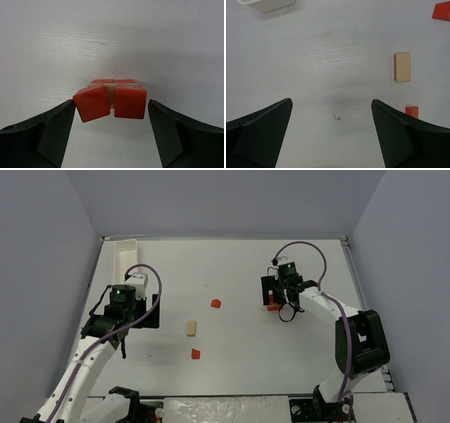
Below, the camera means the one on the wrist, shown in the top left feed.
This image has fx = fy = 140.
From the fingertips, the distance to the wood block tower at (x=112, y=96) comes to 1.1 cm.
